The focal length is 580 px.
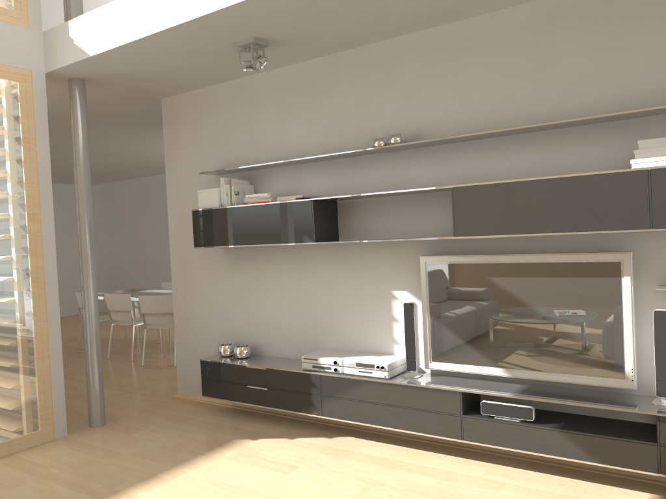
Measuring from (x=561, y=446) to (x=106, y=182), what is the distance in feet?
35.6

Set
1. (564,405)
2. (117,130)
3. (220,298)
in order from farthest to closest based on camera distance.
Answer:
(117,130)
(220,298)
(564,405)

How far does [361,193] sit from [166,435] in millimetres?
2260

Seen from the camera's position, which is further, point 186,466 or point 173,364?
point 173,364

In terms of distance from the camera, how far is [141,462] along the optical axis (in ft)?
12.2

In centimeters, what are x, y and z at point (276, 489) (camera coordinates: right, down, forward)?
(-32, 134, 322)

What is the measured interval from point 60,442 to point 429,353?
2.73 metres

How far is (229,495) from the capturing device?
10.4 feet

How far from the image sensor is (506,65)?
344 centimetres

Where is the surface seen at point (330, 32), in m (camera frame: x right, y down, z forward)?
(-0.01, -1.39, 3.69)

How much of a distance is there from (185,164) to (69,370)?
3126 millimetres

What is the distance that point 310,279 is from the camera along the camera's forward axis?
4.34 meters

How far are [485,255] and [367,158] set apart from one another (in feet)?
3.59

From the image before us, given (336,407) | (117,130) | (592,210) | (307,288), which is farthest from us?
(117,130)

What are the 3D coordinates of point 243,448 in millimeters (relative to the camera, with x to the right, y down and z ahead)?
(-601, 1340, 3876)

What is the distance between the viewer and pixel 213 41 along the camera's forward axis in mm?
3743

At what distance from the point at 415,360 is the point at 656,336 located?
1392mm

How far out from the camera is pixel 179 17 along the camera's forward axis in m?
3.42

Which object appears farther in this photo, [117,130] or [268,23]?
[117,130]

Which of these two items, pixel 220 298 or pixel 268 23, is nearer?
pixel 268 23

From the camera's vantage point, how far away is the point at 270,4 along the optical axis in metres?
3.19

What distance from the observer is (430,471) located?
11.0ft

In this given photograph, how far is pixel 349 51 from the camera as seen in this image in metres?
4.05
